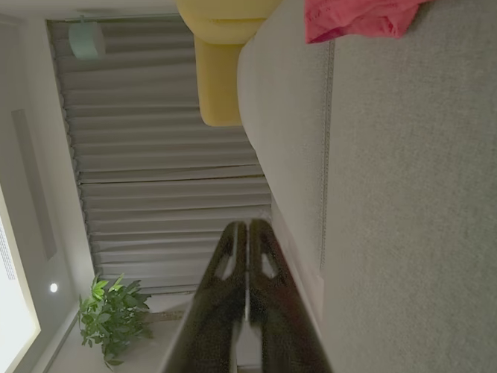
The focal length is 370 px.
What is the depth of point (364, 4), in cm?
19.1
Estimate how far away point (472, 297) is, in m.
0.166
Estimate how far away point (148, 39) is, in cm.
350.9
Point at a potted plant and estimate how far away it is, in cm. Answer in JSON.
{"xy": [112, 310], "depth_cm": 337.2}
